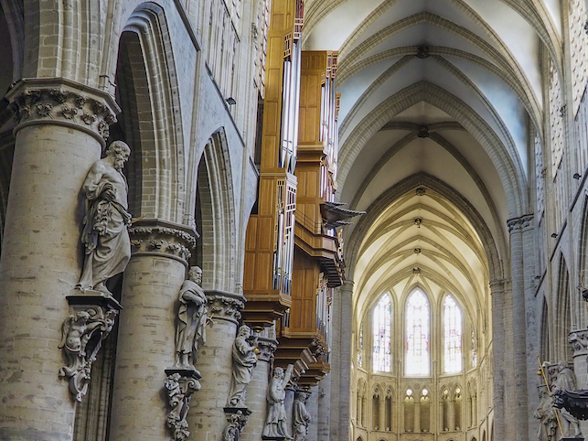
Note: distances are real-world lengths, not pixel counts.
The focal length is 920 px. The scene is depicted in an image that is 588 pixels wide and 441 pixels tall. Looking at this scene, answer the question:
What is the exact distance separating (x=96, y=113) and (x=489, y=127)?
922 inches

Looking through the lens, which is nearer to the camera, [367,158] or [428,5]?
[428,5]

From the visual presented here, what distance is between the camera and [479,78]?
3152cm

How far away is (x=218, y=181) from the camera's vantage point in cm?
1795

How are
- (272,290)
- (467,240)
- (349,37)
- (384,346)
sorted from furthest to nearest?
(384,346) → (467,240) → (349,37) → (272,290)

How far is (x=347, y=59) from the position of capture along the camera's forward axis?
98.9 feet

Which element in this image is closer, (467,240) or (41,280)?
(41,280)

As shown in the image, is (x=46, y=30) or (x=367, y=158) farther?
(x=367, y=158)

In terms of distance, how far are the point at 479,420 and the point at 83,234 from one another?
42388 millimetres

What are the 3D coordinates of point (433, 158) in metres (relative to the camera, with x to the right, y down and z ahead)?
(5.84, -2.57, 38.14)

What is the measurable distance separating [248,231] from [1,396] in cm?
1041

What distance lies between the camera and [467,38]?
29874mm

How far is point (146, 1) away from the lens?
13.5m

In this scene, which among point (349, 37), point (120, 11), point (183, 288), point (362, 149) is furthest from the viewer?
point (362, 149)

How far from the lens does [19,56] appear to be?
41.2ft

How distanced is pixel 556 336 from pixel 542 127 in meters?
6.81

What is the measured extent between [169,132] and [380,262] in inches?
1416

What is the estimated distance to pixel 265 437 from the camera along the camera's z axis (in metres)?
20.2

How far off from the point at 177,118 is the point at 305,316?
8.80m

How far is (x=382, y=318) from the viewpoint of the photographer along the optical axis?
5615 cm

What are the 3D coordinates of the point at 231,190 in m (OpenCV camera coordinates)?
(-1.21, -0.57, 18.42)

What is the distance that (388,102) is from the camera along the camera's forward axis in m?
33.4

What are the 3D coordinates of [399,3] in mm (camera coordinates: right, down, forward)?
(3344, -6831, 29336)
